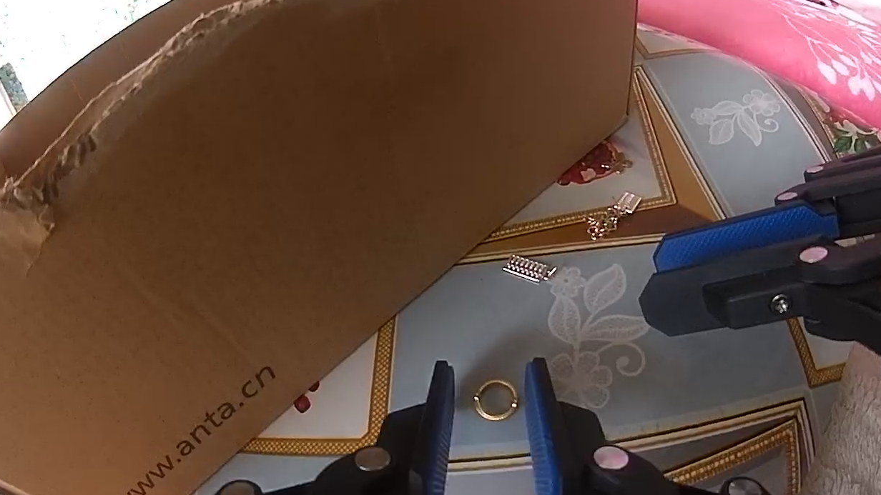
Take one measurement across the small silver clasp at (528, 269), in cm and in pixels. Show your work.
True span ≈ 1.7 cm
Opposite edges: (506, 263), (552, 277)
Span in pixels = √((552 − 506)² + (277 − 263)²) = 48 px
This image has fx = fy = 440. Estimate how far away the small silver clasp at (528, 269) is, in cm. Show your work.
Depth = focal length × true span ÷ span in pixels = 440 × 1.7 ÷ 48 = 15.6 cm
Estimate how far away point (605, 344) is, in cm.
13.3
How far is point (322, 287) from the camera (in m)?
0.115
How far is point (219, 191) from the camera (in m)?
0.078
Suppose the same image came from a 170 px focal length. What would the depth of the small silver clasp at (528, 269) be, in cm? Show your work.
Depth = focal length × true span ÷ span in pixels = 170 × 1.7 ÷ 48 = 6.0 cm
